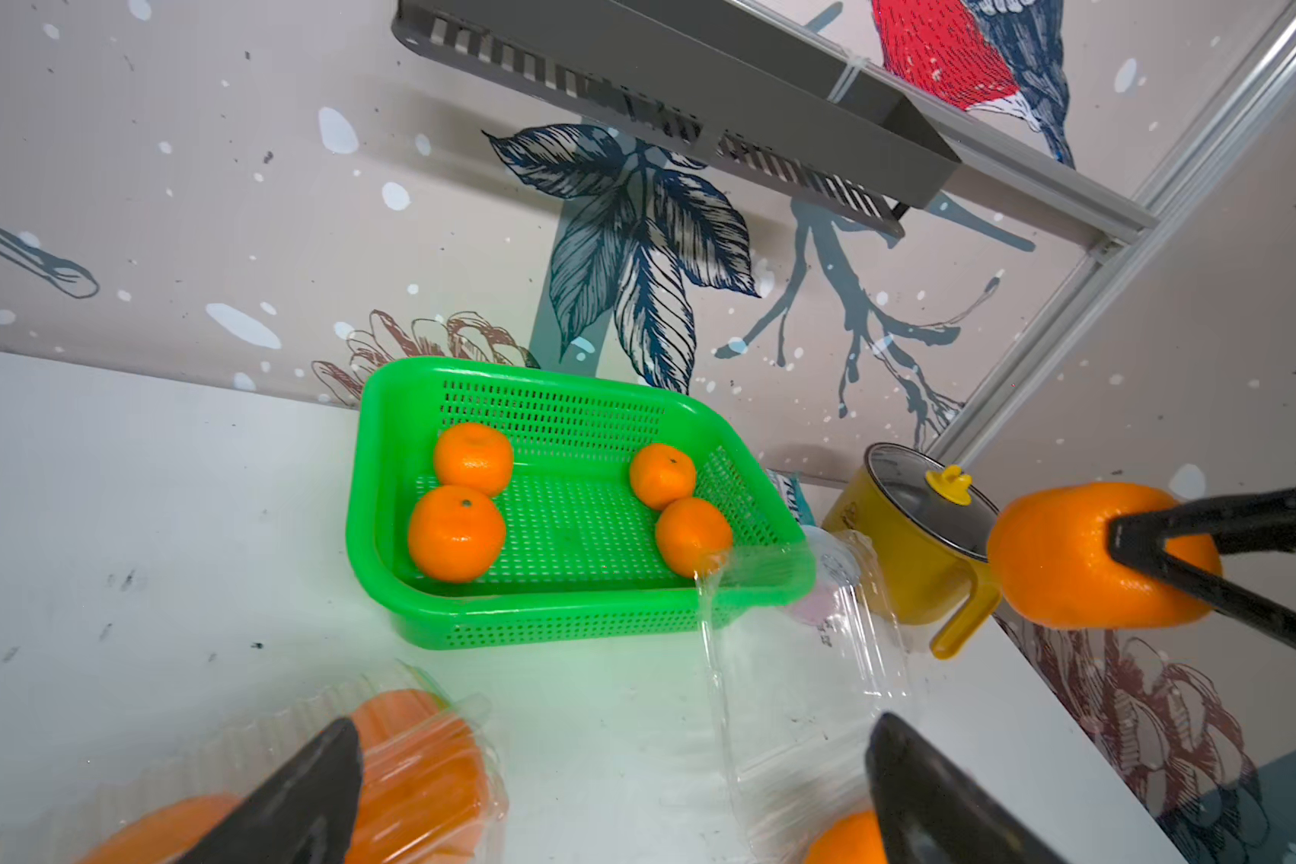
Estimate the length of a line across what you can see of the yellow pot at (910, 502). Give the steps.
Real size ~ 13.2 cm
Opposite edges: (884, 579), (971, 488)
Size in pixels = sqrt((971 - 884)**2 + (579 - 488)**2) = 126 px
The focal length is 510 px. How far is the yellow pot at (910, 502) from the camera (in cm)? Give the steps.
Distance = focal length * real size / size in pixels = 510 * 13.2 / 126 = 53.4 cm
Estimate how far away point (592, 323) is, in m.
0.589
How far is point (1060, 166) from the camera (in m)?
0.530
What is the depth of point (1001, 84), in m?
0.513
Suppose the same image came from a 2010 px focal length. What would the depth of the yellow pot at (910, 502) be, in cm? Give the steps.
Distance = focal length * real size / size in pixels = 2010 * 13.2 / 126 = 210.6 cm
